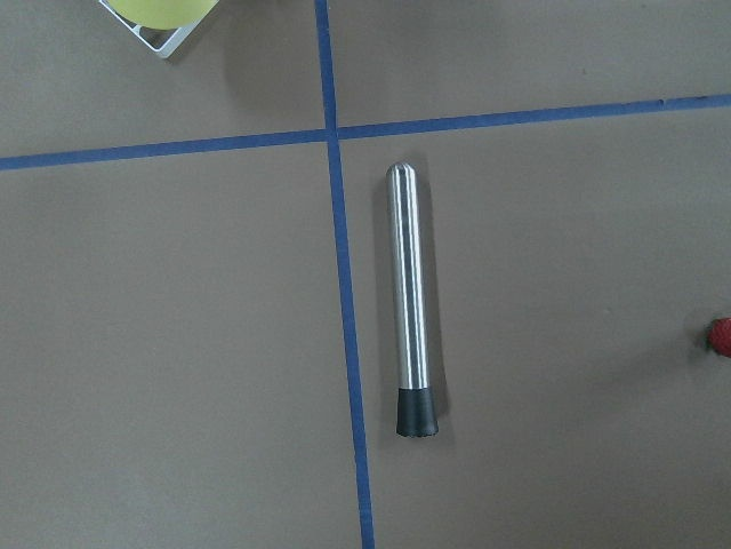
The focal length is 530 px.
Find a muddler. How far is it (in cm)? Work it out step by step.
Location: (411, 309)
Opposite edges: (406, 162), (417, 435)
Size in the image = √((417 − 406)² + (435 − 162)²) = 273 px
Actual size ≈ 20.6 cm
Depth = focal length × actual size / size in the image = 530 × 20.6 / 273 = 40.0 cm
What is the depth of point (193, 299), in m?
0.421
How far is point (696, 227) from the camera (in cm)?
42.2
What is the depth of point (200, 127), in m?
0.422
